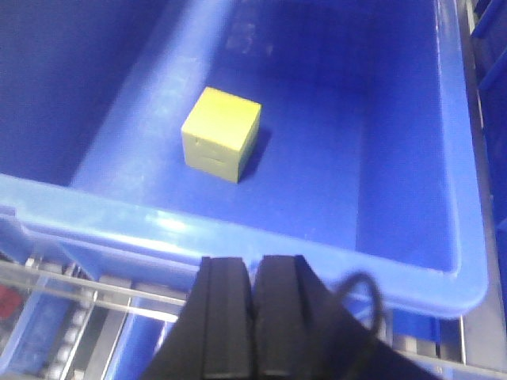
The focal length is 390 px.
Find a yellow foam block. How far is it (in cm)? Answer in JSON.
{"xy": [220, 127], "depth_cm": 36.5}
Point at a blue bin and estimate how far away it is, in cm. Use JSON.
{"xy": [358, 181], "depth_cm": 41.4}
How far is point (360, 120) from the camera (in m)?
0.462
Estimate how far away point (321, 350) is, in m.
0.072
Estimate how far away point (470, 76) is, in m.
0.501
